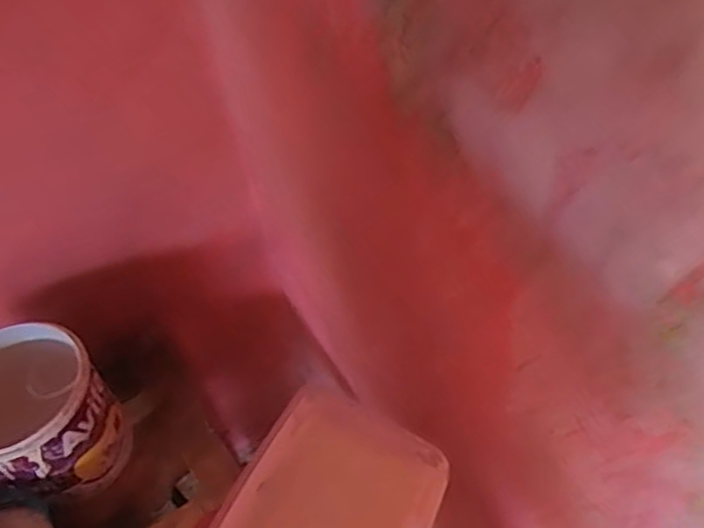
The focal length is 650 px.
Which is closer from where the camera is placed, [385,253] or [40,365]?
[40,365]

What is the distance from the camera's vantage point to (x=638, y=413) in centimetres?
36.8

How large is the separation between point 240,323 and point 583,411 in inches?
30.17

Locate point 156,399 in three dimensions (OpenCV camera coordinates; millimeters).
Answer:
(-286, 197, 957)

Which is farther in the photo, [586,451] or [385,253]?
[385,253]

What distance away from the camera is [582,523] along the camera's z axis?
1.653 ft

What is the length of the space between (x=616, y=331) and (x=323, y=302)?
789 millimetres

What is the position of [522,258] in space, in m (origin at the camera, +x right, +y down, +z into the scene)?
(0.107, -0.004, 0.408)

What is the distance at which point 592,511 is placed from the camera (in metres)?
0.476

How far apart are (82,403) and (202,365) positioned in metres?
0.375

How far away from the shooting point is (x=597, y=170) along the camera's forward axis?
0.305 meters

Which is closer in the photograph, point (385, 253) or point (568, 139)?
point (568, 139)

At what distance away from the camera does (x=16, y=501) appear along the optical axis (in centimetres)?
82.0

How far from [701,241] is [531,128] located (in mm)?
104

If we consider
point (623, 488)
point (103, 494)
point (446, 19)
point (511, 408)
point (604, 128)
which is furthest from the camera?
point (103, 494)

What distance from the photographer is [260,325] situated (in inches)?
44.04

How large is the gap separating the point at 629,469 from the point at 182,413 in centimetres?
69.7

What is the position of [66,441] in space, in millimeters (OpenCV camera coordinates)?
(-341, 212, 784)

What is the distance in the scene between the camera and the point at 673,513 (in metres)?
0.382

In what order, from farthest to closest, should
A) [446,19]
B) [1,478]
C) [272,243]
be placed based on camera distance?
[272,243], [1,478], [446,19]

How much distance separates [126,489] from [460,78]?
2.435 ft

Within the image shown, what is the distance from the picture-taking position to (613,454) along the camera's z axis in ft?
1.354

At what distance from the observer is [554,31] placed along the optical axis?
11.55 inches
